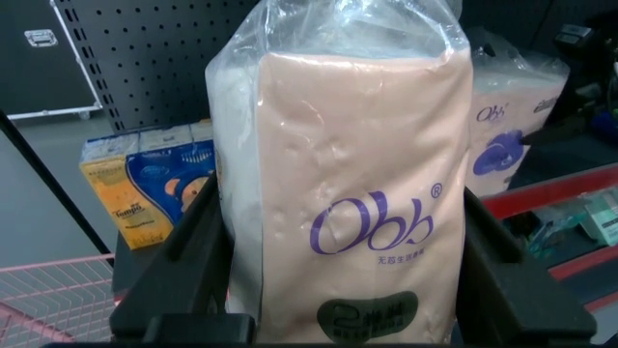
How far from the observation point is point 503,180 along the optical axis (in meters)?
0.450

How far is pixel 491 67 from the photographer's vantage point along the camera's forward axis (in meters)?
0.376

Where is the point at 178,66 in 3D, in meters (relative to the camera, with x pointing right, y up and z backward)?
(-0.214, 0.185, -0.514)

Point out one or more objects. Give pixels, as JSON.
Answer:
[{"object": "pink wire cart", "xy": [48, 289]}, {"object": "beige tissue pack", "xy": [357, 193]}]

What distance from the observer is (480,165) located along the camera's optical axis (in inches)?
16.76

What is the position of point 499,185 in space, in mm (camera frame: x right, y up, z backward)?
(277, -8, -453)

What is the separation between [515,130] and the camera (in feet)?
1.306

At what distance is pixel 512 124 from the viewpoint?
39.1cm

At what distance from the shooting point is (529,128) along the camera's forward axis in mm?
403

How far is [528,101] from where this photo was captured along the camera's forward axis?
1.230ft

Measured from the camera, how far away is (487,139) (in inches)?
15.72
